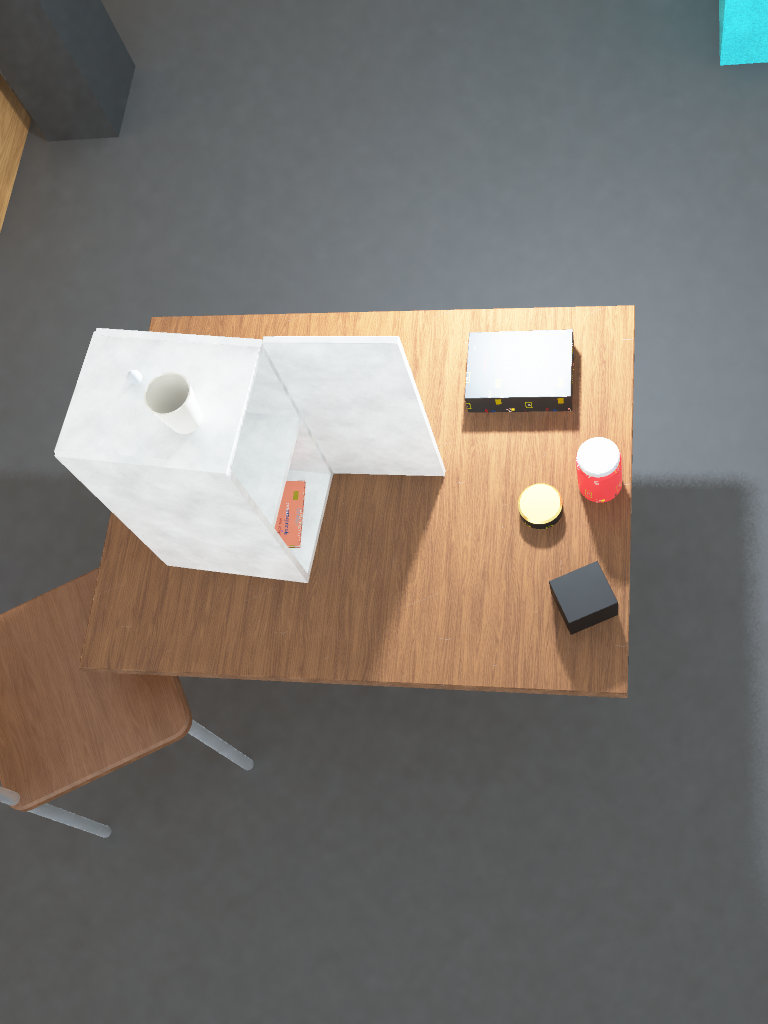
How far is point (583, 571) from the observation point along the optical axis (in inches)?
82.60

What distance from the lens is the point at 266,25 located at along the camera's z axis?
376.1cm

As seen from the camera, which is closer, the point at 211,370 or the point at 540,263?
the point at 211,370

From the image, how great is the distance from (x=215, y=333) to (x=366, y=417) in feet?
1.994

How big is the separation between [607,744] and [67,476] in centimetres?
163.2

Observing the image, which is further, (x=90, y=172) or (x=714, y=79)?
(x=90, y=172)

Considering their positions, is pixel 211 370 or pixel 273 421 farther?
pixel 273 421

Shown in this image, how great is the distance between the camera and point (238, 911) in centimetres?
265.0

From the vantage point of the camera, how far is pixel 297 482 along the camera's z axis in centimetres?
234.1

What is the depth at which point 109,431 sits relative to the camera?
6.219ft

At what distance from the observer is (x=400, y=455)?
2.241 m

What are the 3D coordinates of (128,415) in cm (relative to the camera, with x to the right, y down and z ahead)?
(-42.0, -15.9, 190.1)

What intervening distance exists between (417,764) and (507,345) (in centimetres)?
101.3

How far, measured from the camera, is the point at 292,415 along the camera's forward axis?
2123 mm

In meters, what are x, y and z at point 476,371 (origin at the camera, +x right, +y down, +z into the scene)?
(0.186, -0.282, 2.319)

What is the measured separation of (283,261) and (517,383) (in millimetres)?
1301

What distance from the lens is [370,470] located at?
2.323m
